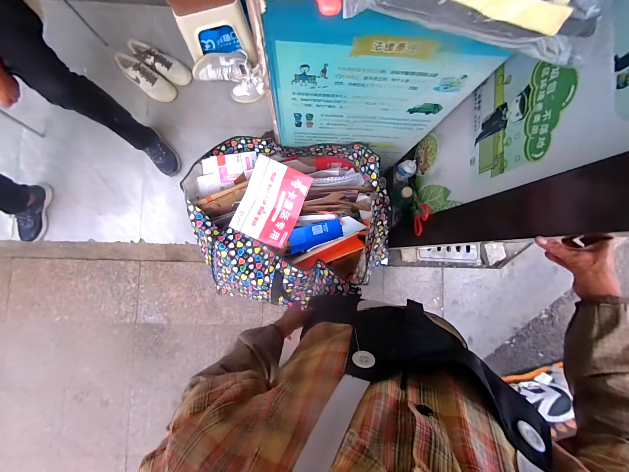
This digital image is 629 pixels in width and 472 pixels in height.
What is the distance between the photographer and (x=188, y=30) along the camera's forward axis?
1.09 m

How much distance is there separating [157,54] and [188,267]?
97.8 cm

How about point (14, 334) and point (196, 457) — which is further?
point (14, 334)

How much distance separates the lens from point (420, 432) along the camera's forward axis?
200mm

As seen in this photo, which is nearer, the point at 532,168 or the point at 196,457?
the point at 196,457

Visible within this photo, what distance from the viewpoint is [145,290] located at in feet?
4.16

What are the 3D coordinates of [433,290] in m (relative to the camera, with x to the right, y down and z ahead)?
(0.589, 0.267, 1.357)

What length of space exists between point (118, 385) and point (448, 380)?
144.0 centimetres

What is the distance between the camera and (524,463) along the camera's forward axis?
0.21 m

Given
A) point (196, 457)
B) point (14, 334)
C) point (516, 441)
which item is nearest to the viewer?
point (196, 457)

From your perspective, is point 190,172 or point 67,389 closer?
point 190,172

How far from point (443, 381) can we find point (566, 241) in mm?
430

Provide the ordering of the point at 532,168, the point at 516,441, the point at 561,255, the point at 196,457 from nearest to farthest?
the point at 196,457 < the point at 516,441 < the point at 561,255 < the point at 532,168

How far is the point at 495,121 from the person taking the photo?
0.66 meters

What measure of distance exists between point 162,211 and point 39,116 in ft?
2.35

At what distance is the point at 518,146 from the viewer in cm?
58.0

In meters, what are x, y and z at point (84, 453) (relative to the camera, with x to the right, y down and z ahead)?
(-0.933, 0.883, 1.117)

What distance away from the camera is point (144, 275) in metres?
1.28

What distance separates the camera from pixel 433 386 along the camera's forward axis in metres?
0.26

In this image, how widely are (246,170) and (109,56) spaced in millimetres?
984

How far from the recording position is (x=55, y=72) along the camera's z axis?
0.87m

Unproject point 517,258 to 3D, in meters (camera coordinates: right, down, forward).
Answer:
(1.011, 0.111, 1.372)

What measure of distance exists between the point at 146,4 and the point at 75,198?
3.189ft
